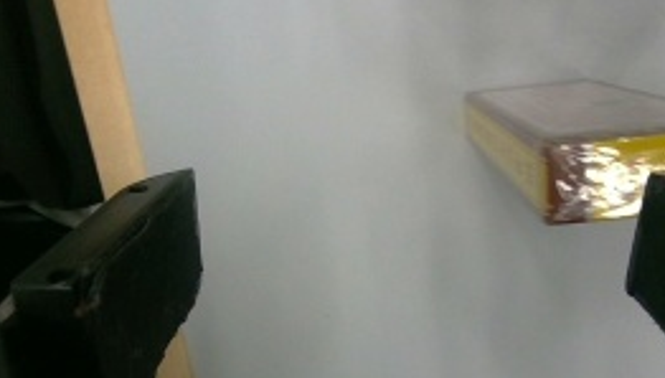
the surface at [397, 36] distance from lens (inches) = 10.0
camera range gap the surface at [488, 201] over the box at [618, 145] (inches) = 5.3
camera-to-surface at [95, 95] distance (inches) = 10.6
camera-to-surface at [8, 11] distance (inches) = 11.9
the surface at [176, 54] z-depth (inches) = 10.3
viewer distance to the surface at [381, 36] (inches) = 10.0
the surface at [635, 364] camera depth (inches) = 11.4
